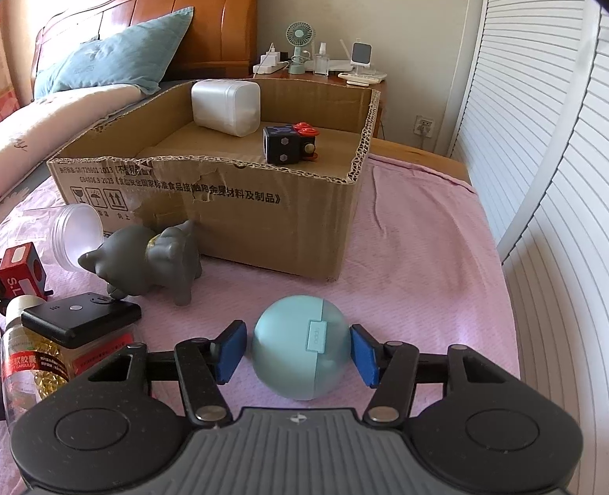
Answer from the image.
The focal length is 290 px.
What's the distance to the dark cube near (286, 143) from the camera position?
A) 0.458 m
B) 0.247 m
B

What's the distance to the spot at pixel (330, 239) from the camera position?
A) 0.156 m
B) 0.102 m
A

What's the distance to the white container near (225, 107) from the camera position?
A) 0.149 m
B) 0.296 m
B

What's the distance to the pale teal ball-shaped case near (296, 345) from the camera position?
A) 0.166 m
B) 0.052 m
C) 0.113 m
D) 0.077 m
C

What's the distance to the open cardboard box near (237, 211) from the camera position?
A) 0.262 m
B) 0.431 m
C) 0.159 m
C

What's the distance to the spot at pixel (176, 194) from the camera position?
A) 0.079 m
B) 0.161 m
B

